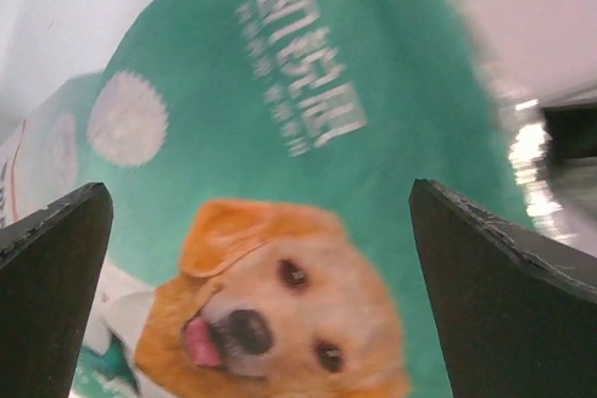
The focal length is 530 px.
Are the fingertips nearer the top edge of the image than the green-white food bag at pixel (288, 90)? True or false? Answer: False.
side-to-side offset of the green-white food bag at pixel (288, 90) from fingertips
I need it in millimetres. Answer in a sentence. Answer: The TCP must translate sideways to align with the green-white food bag at pixel (288, 90), by 11 mm right.
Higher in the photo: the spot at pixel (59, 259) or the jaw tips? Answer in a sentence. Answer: In the photo, the jaw tips appear higher than the spot at pixel (59, 259).
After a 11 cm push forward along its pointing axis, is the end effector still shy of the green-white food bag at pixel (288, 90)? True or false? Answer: False.
